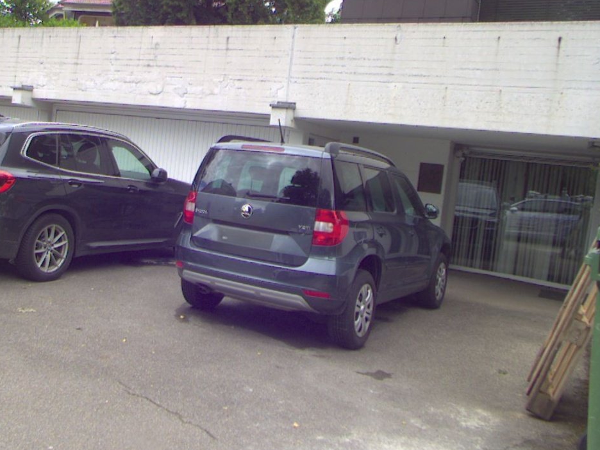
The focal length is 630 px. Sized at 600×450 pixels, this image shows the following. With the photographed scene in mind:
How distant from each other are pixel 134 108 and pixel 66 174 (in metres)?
4.54

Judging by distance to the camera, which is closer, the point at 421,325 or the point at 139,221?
the point at 421,325

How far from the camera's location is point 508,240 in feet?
36.9

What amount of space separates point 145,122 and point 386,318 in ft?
19.9

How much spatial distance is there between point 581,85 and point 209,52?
16.8ft

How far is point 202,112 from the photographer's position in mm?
10167

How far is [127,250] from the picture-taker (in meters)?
7.61

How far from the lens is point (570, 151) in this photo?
10.5 metres

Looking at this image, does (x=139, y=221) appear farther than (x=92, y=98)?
No

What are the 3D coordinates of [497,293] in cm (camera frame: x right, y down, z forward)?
(270, 90, 953)

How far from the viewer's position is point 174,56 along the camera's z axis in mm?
10079

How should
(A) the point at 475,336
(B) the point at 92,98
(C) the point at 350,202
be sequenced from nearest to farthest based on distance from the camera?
1. (C) the point at 350,202
2. (A) the point at 475,336
3. (B) the point at 92,98

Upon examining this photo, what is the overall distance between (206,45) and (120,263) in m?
3.72

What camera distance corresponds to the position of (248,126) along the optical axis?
405 inches

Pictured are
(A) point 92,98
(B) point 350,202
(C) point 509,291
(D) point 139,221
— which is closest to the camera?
(B) point 350,202

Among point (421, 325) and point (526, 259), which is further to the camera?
point (526, 259)

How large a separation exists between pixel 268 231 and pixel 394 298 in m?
1.77

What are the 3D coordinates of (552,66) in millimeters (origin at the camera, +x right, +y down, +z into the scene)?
(2988, -1855, 8134)

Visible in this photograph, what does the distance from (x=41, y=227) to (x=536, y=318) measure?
18.8 feet

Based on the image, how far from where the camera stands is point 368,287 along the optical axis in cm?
555

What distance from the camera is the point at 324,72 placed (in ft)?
30.1

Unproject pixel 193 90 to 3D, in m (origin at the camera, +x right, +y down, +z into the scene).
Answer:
(-1.72, -2.08, 9.97)

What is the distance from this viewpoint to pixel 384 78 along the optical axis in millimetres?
8836
